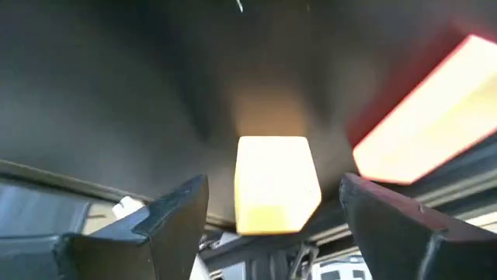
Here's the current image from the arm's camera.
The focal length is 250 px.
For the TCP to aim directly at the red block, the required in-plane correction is 0.056 meters right and 0.028 meters up.
